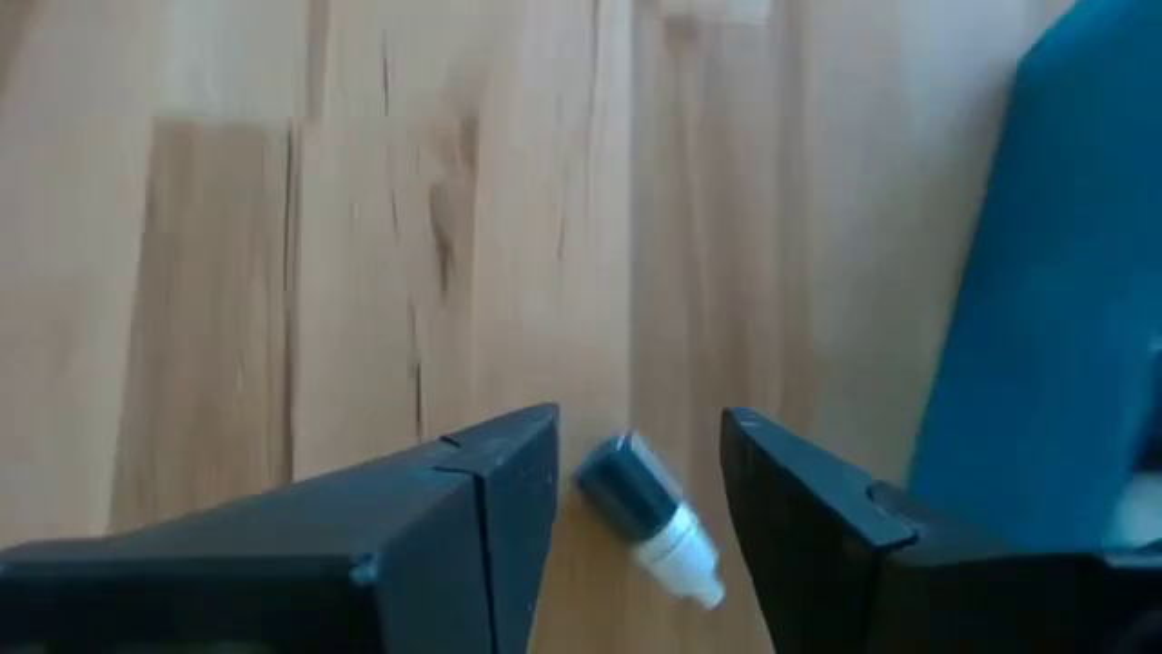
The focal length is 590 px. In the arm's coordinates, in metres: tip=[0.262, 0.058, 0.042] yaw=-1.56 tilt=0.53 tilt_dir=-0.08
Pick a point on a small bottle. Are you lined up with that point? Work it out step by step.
Small bottle: pixel (649, 518)
Where the gripper would land: (620, 428)
Gap right in the image ≈ 0.007 m
Gap up in the image ≈ -0.023 m
Image right, in the arm's axes = (cos(yaw), sin(yaw)) = (cos(-1.56), sin(-1.56)) = (0.011, -1.000)
Image up, in the arm's axes = (-sin(yaw), cos(yaw)) = (1.000, 0.011)
Move = gap right × image right + gap up × image up = 0.007 × (0.011, -1.000) + (-0.023) × (1.000, 0.011) = (-0.023, -0.007) m
Target = tip + move = (0.262, 0.058) + (-0.023, -0.007) = (0.239, 0.051) m
Distance to move = √((-0.023)² + (-0.007)²) = 0.024 m
Lined up (within 0.02 m)? 0.024 ≥ 0.02, so no
